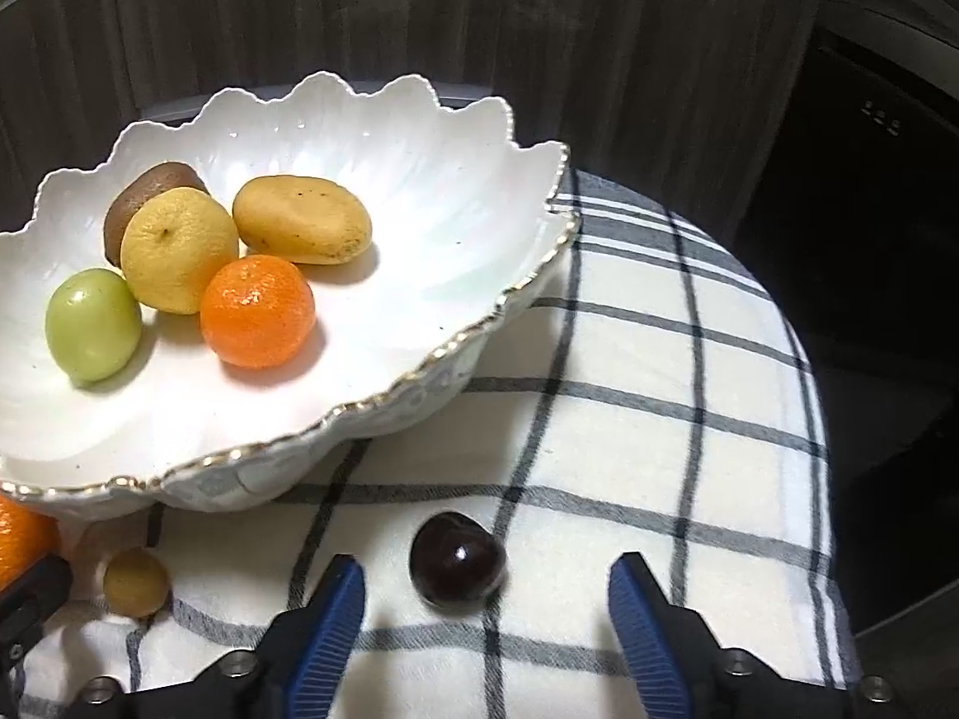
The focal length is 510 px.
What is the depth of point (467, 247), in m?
0.220
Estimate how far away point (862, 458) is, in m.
0.444
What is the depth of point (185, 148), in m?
0.238
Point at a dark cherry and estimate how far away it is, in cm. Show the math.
Pixel: (456, 561)
Endpoints: (414, 533), (492, 594)
Apparent size = √((492 - 414)² + (594 - 533)²) = 99 px
True size ≈ 2.8 cm
Depth = focal length · true size / apparent size = 510 · 2.8 / 99 = 14.4 cm
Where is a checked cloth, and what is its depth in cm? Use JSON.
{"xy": [644, 399], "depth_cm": 20.4}
